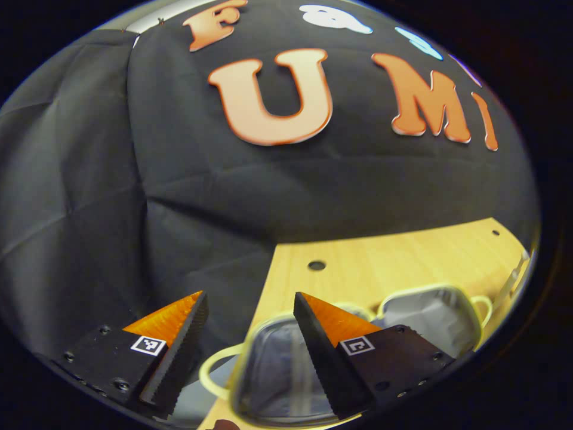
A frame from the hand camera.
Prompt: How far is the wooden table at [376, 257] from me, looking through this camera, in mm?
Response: Around 603 mm.

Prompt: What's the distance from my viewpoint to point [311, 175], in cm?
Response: Around 55.4 cm.

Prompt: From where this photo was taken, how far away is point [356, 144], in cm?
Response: Around 49.1 cm.

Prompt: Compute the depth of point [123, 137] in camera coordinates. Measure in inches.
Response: Around 16.7 in.

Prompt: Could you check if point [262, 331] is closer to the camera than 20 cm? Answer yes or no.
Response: No.

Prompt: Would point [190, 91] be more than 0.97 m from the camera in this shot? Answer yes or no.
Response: No.

